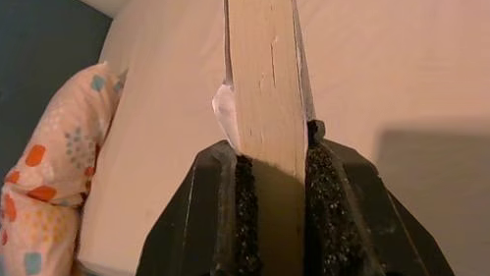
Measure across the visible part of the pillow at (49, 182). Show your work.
Physical size ≈ 19.3 cm
Edge pixels: (7, 176), (89, 188)
Size in pixels = √((89 - 7)² + (188 - 176)²) = 83 px
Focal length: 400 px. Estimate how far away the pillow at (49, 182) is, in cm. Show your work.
Distance = focal length × physical size / size in pixels = 400 × 19.3 / 83 = 93.0 cm
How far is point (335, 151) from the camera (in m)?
0.082
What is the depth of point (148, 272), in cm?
6.4
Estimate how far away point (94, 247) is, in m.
0.832
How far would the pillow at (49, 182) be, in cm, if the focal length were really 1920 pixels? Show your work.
Distance = focal length × physical size / size in pixels = 1920 × 19.3 / 83 = 446.5 cm
